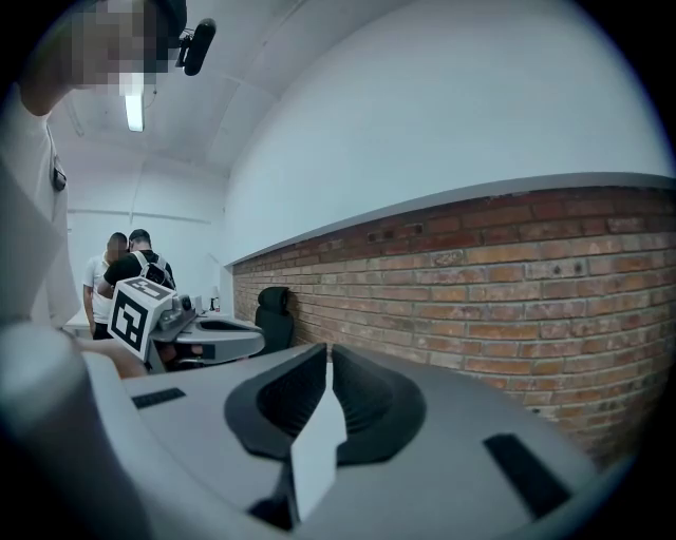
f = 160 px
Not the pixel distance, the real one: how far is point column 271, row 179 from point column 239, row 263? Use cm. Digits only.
133.1
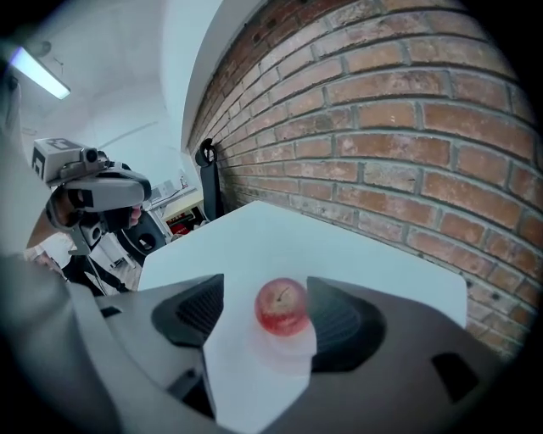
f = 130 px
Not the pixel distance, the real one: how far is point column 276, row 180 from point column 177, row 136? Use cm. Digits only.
171.9
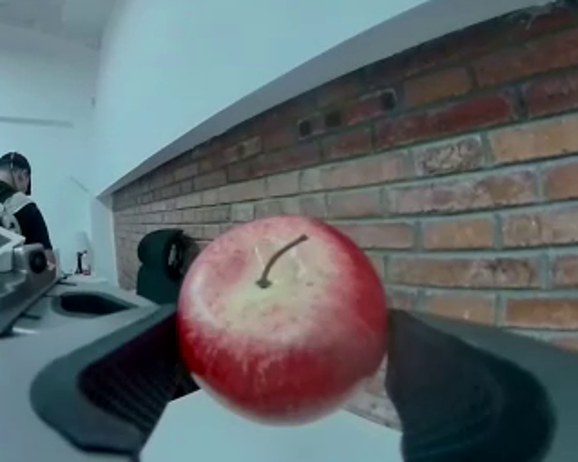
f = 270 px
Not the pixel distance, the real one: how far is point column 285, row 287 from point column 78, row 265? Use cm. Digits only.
252.1
